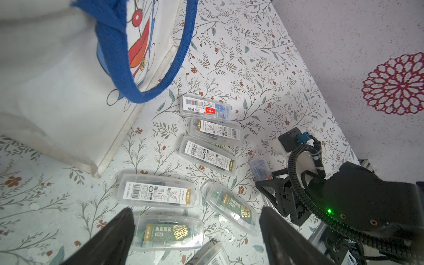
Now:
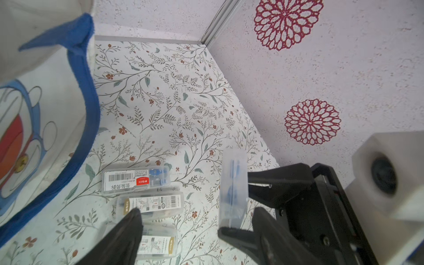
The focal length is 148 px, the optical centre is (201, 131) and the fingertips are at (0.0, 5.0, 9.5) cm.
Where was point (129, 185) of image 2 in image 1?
[200, 111]
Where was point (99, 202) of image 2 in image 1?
[178, 119]
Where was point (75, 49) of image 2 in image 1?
out of view
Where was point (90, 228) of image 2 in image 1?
[173, 134]
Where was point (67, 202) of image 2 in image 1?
[158, 113]
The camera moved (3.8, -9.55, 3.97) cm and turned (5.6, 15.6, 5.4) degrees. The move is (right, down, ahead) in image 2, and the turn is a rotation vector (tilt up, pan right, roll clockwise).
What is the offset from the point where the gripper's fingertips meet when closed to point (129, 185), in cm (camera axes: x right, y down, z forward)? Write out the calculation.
Same point in image 1: (200, 111)
Lens distortion: small, but non-square pixels can throw off triangulation
Depth ≈ 27.7 cm
Right of the camera ≈ -13.4 cm
Down from the camera ≈ 9.5 cm
Offset = (right, down, depth) − fingertips = (-13.4, 9.5, 27.7) − (0.0, 5.0, 9.5) = (-13.4, 4.5, 18.2) cm
Would the fingertips close on that exact spot? no
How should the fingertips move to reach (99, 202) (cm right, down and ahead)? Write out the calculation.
Same point in image 1: (178, 119)
Lens distortion: small, but non-square pixels can throw off triangulation
Depth ≈ 24.0 cm
Right of the camera ≈ -16.5 cm
Down from the camera ≈ 10.8 cm
Offset = (right, down, depth) − fingertips = (-16.5, 10.8, 24.0) − (0.0, 5.0, 9.5) = (-16.5, 5.8, 14.5) cm
Would the fingertips close on that exact spot? no
